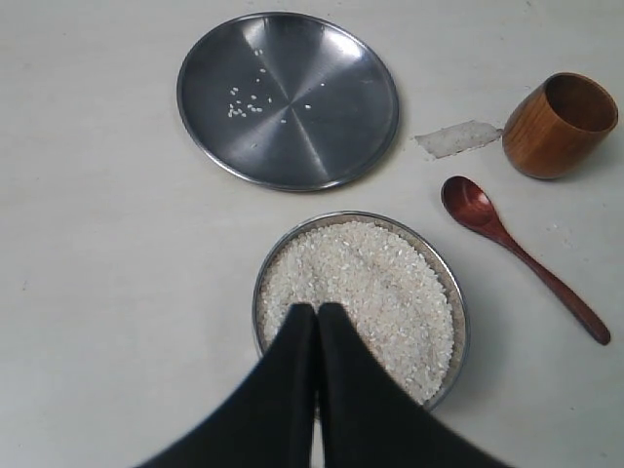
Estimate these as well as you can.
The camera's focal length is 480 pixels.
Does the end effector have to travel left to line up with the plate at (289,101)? Yes
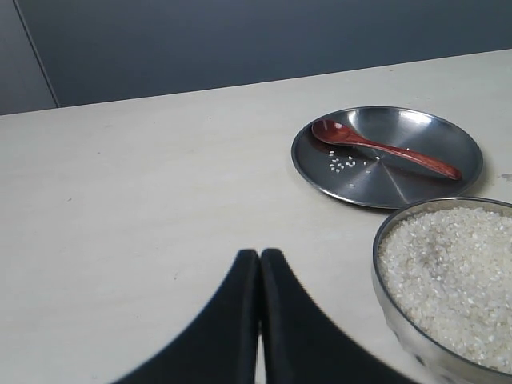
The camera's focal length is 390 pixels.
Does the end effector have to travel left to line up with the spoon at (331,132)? No
